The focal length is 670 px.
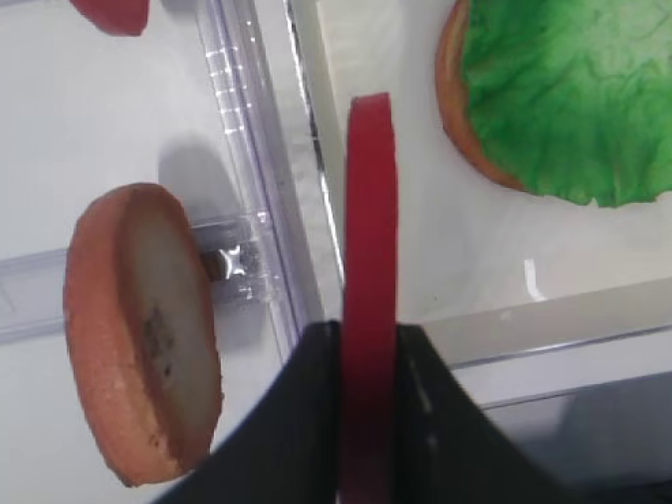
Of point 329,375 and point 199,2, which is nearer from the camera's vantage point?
point 329,375

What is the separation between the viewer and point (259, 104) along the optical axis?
254mm

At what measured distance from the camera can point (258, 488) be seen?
0.07 meters

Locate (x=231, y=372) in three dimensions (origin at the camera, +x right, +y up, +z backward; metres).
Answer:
(-0.045, -0.052, -0.297)

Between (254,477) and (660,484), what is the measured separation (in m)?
0.30

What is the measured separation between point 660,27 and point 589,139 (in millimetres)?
44

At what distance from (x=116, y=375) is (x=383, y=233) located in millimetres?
106

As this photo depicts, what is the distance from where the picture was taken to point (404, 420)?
9.3 cm

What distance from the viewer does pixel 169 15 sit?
0.802 feet

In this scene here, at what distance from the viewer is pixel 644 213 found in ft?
0.89

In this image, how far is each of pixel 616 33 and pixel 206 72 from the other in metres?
0.15

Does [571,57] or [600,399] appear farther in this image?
[600,399]

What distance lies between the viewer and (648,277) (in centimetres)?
28.3

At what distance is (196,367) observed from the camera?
0.22m

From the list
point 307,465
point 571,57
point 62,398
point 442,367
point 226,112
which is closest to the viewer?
point 307,465

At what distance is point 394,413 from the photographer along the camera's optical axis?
0.10 metres

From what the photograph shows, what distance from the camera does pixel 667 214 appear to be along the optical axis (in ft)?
0.89

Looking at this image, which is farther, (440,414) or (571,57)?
(571,57)

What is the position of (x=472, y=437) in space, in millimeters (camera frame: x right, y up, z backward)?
(16, -22, -82)

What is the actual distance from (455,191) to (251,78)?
0.303ft

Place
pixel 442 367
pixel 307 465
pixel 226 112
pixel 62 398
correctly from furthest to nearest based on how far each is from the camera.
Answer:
pixel 62 398 > pixel 226 112 > pixel 442 367 > pixel 307 465

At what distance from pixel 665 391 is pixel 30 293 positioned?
0.27 meters

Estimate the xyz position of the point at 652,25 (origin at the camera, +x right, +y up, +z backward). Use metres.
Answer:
(0.110, 0.079, -0.224)
